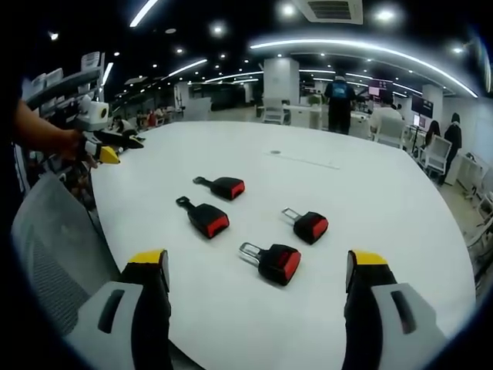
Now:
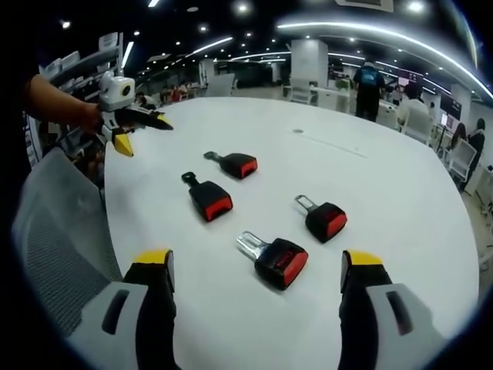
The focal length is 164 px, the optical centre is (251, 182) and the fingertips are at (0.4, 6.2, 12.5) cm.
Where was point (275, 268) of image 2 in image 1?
[276, 267]
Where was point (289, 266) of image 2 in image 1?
[287, 264]
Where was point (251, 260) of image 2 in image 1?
[254, 266]
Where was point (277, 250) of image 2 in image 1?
[275, 252]
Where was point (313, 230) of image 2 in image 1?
[301, 235]
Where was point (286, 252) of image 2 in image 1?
[283, 253]
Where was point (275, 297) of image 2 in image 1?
[278, 292]
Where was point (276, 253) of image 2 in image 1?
[275, 255]
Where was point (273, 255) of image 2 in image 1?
[272, 257]
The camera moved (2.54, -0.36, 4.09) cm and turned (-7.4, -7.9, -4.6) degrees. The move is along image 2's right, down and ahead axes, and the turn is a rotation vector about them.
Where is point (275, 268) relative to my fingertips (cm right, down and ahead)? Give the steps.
Same point in image 1: (276, 267)
Lens distortion: noticeable, but triangulation still works here
Corrected for the turn = (276, 267) rotated by (7.4, 7.9, 4.6) degrees = (292, 246)
Shift in y = 246 − 268 = -22 px
Pixels from centre = 246 − 182 = 64 px
Depth = (focal length × move down − pixels from centre × move ahead) / shift = (164 × (-0.36) − 64 × 4.09) / (-22) = (-59.04 − 261.76) / (-22) = -320.8 / (-22) = 14.6 cm
Right of the camera ≈ 2.4 cm
Down from the camera ≈ 8.6 cm
From the fingertips = (right, down, depth) − fingertips = (2.4, 8.6, 14.6) − (0.4, 6.2, 12.5) = (2.0, 2.4, 2.1) cm
Would closing now pinch that exact spot? no
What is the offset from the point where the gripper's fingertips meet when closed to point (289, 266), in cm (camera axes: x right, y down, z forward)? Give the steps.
Same point in image 1: (287, 264)
Lens distortion: noticeable, but triangulation still works here
Corrected for the turn = (287, 264) rotated by (7.4, 7.9, 4.6) degrees = (303, 245)
Shift in y = 245 − 266 = -21 px
Pixels from centre = 245 − 182 = 63 px
Depth = (focal length × move down − pixels from centre × move ahead) / shift = (164 × (-0.36) − 63 × 4.09) / (-21) = (-59.04 − 257.67) / (-21) = -316.71 / (-21) = 15.1 cm
Right of the camera ≈ 3.9 cm
Down from the camera ≈ 8.7 cm
From the fingertips = (right, down, depth) − fingertips = (3.9, 8.7, 15.1) − (0.4, 6.2, 12.5) = (3.5, 2.5, 2.6) cm
Would closing now pinch that exact spot? no
